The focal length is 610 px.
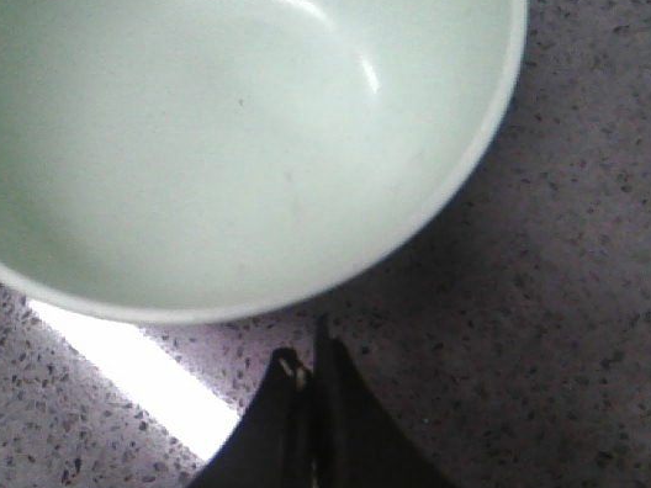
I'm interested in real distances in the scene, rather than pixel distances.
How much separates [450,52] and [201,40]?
7.6cm

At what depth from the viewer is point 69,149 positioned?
158mm

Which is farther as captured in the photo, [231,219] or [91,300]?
[231,219]

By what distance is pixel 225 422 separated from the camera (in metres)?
0.157

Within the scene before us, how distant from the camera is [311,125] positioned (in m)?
0.170

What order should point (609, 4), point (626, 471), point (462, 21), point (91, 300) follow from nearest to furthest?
point (91, 300) < point (462, 21) < point (626, 471) < point (609, 4)

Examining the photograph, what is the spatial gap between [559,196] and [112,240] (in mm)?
119

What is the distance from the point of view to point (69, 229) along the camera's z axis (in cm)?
14.4

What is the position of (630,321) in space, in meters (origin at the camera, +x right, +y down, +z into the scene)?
(0.079, 0.020, 0.162)

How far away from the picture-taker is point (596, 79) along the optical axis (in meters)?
0.177

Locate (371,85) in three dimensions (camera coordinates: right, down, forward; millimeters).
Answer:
(13, -44, 168)

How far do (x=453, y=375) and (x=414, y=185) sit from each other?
56 mm

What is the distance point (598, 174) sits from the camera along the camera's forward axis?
17.1 centimetres

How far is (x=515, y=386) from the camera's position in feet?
0.521

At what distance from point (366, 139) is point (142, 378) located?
88mm

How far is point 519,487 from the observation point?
0.154 m

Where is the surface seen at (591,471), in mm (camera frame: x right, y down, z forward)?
(65, 56, 154)

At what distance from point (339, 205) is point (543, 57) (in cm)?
7.6

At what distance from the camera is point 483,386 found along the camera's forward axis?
15.9 centimetres

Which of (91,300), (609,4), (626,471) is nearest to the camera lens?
(91,300)

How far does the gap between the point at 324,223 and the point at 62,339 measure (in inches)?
3.03

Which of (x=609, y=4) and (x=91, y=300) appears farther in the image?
(x=609, y=4)
